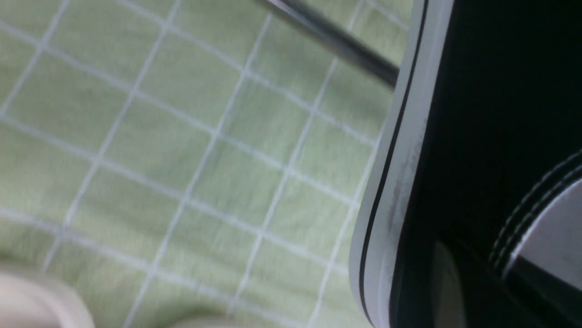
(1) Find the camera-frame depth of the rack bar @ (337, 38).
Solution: Approx. 0.195 metres
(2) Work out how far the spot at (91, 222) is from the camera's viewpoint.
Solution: Approx. 0.219 metres
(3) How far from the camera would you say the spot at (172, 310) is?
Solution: Approx. 0.230 metres
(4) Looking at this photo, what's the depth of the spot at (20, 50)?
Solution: Approx. 0.211 metres
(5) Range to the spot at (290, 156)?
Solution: Approx. 0.255 metres
